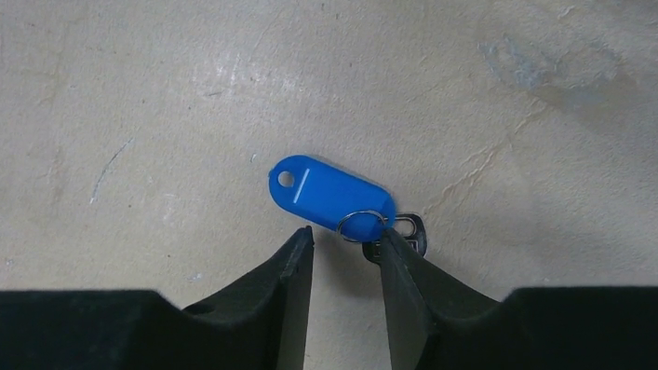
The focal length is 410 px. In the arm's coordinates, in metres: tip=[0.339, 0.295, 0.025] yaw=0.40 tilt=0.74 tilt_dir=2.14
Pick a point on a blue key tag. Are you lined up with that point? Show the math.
Blue key tag: pixel (318, 192)
Where the gripper would land if it went straight down: (347, 230)
Gap right in the image ≈ -0.011 m
Gap up in the image ≈ 0.013 m
Image right, in the arm's axes = (cos(yaw), sin(yaw)) = (cos(0.40), sin(0.40)) = (0.921, 0.389)
Image up, in the arm's axes = (-sin(yaw), cos(yaw)) = (-0.389, 0.921)
Move = gap right · image right + gap up · image up = -0.011 · (0.921, 0.389) + 0.013 · (-0.389, 0.921) = (-0.015, 0.008) m
Goal = tip + move = (0.339, 0.295) + (-0.015, 0.008) = (0.324, 0.303) m
Distance to move = √((-0.015)² + 0.008²) = 0.017 m
Lined up (within 0.02 m)? 0.017 < 0.02, so yes
